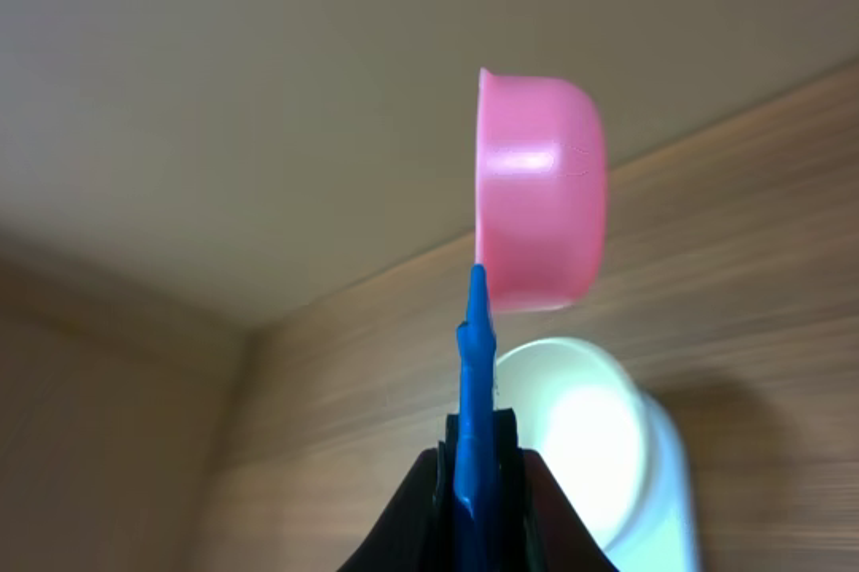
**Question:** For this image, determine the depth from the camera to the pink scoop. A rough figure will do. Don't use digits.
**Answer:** five inches

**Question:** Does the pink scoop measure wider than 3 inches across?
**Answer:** no

